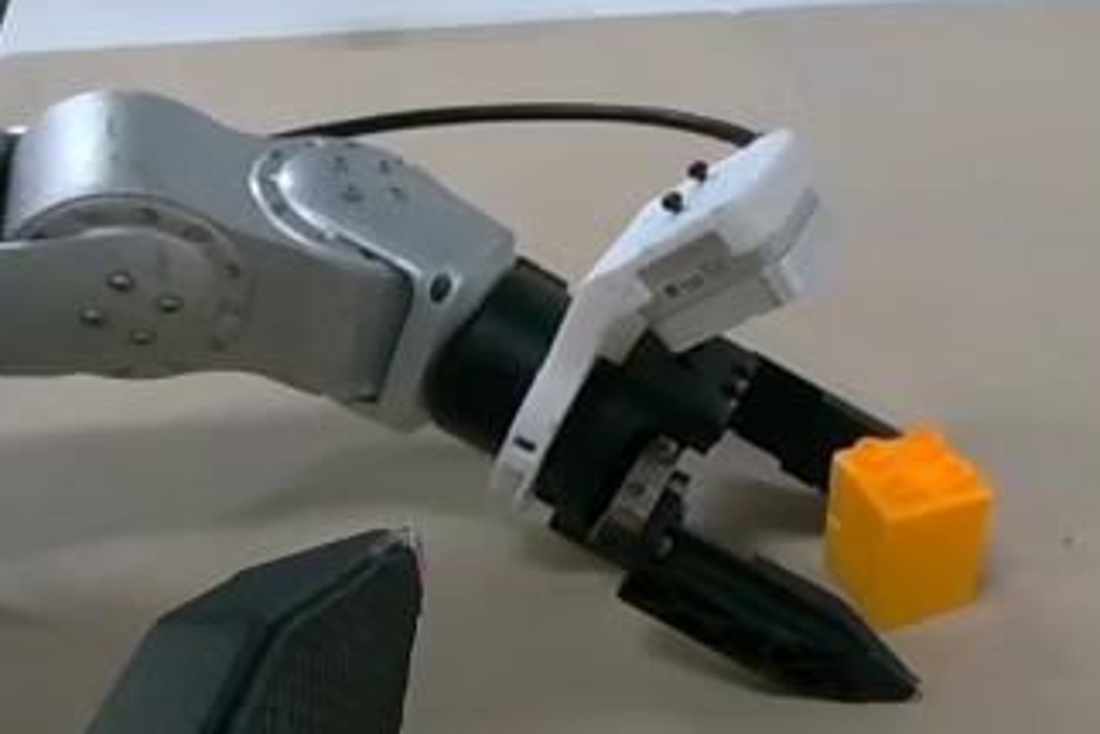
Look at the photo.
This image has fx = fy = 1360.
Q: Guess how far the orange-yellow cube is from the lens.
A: Approximately 33.6 centimeters.
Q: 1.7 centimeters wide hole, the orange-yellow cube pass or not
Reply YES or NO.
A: NO.
